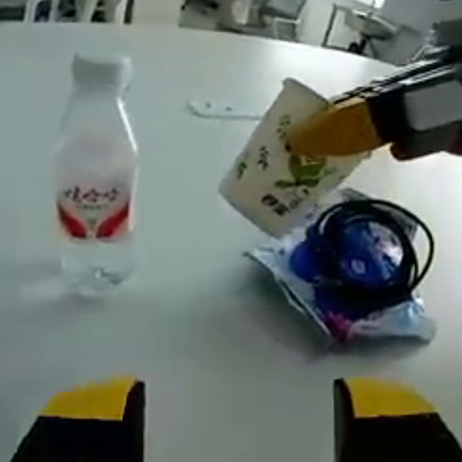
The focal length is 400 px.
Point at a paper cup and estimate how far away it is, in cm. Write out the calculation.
Pixel: (272, 183)
Edges: (254, 134), (329, 191)
Size in the image = √((329 - 254)² + (191 - 134)²) = 94 px
Actual size ≈ 5.4 cm
Distance from the camera = focal length × actual size / size in the image = 400 × 5.4 / 94 = 23.0 cm
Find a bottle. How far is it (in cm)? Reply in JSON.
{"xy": [97, 149], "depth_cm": 21.0}
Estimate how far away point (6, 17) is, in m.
2.000
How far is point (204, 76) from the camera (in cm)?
72.8
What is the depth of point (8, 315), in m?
0.243
